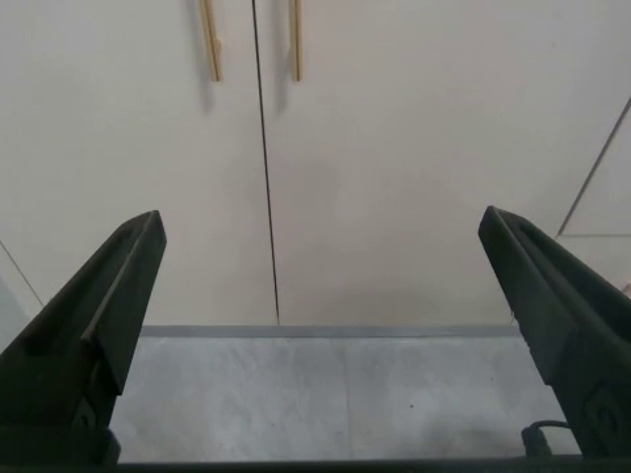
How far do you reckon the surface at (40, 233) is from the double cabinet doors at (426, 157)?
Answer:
21.1 in
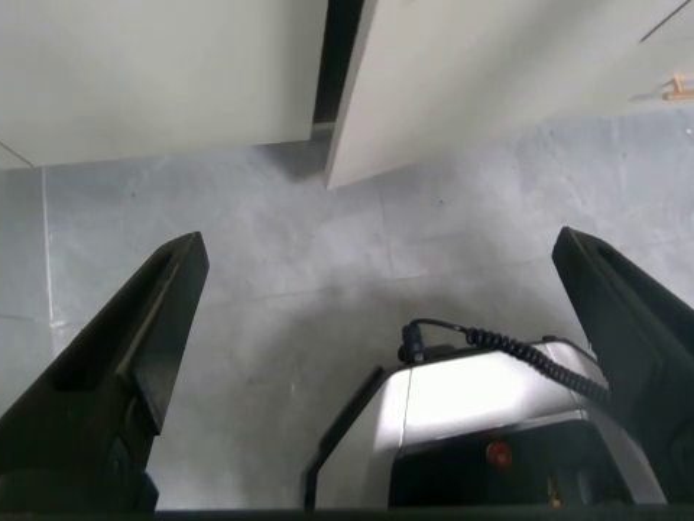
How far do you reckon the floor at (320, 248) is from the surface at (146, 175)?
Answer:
12.4 in
